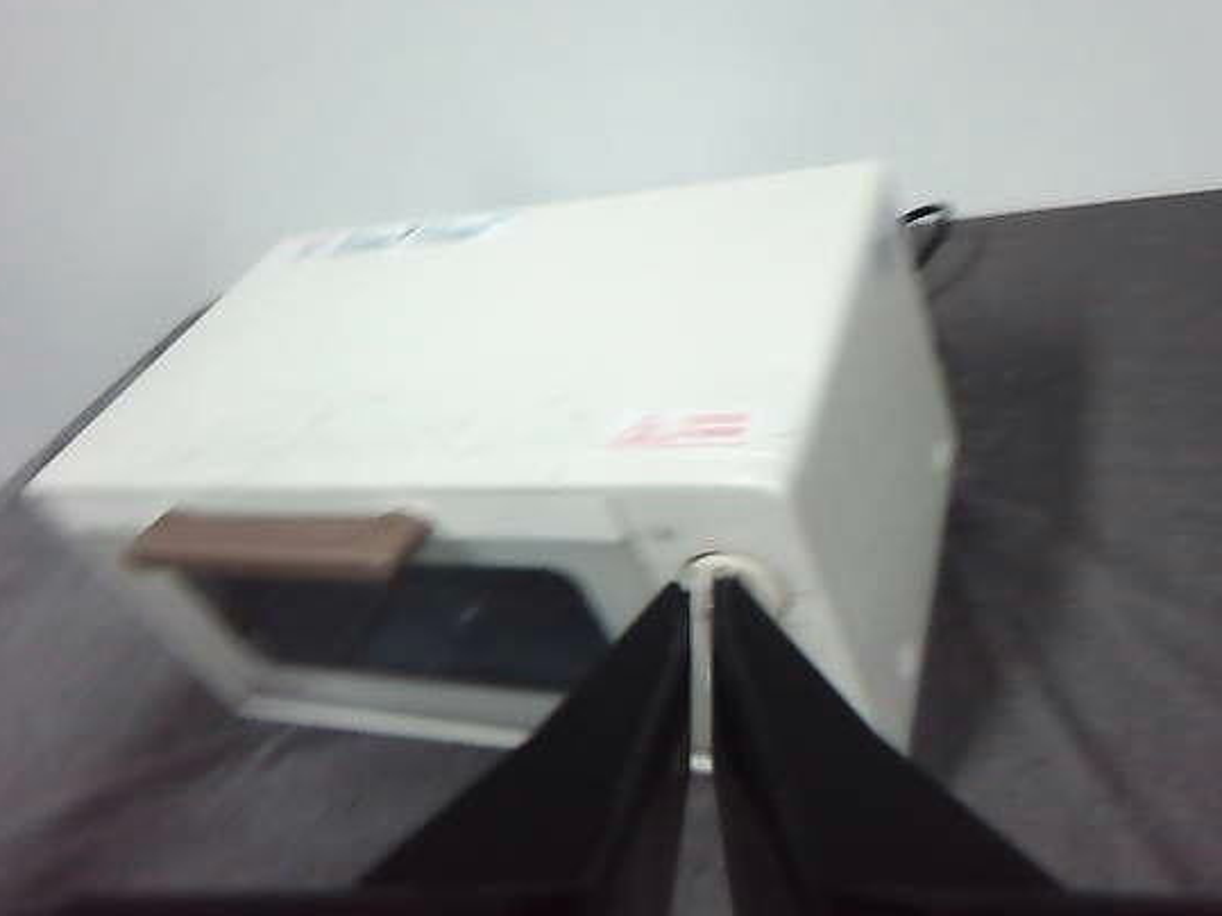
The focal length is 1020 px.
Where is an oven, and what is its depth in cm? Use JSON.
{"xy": [567, 418], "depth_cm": 36.7}
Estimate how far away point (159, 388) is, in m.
0.484
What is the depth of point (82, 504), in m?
0.450
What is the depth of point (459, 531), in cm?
37.7
